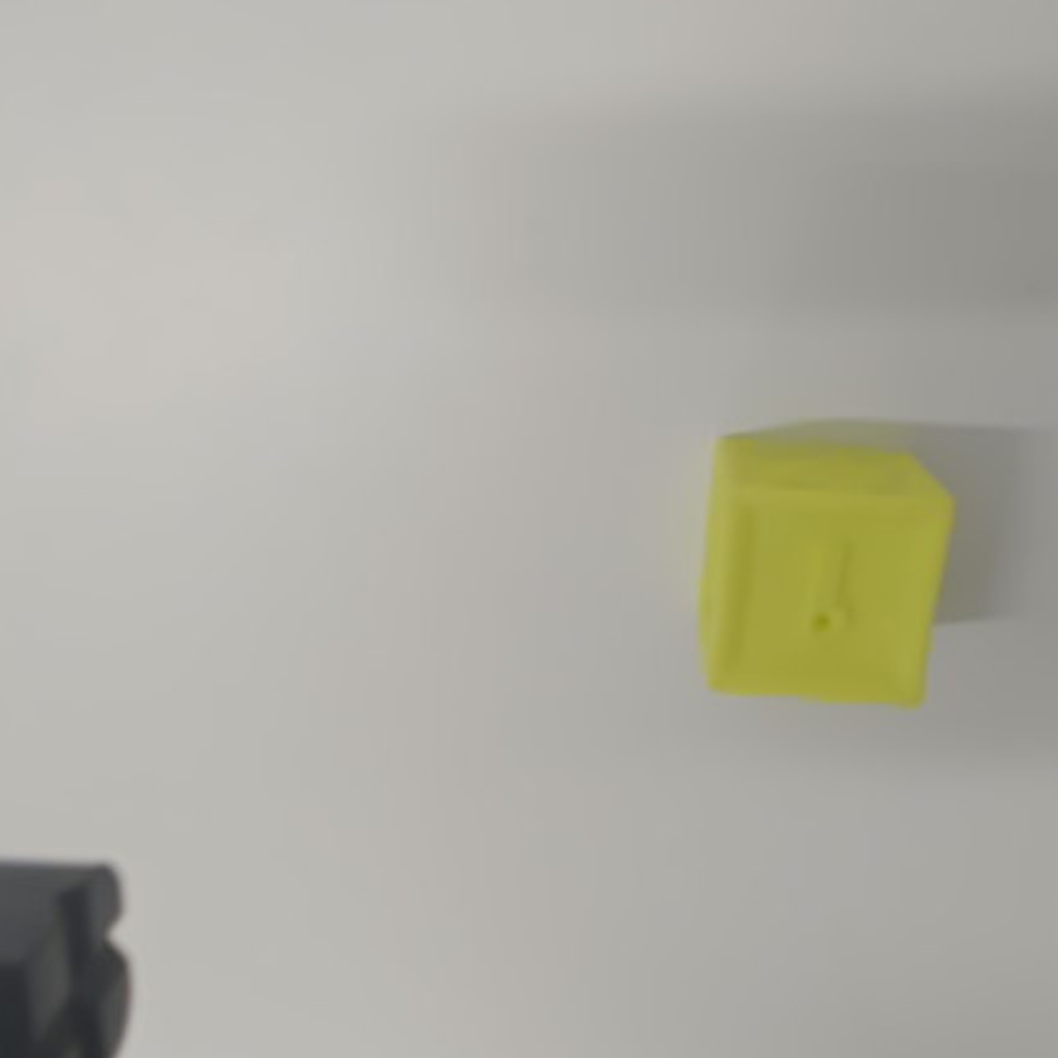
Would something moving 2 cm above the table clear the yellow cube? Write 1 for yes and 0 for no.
0
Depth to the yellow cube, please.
Depth: 30.2 cm.
